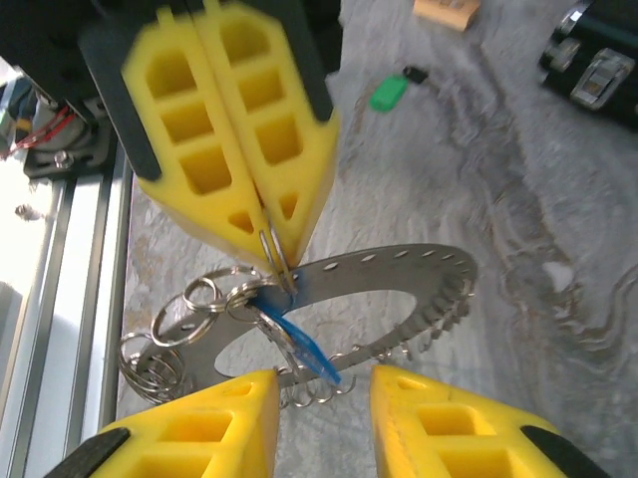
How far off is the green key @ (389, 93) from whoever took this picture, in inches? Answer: 13.6 in.
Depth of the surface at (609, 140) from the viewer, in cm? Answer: 31.3 cm.
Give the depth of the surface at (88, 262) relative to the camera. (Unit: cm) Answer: 27.9 cm.
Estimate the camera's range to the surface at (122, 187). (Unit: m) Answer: 0.311 m.
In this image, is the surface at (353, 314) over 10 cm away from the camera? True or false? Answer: True.
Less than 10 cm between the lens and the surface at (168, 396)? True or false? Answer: False.
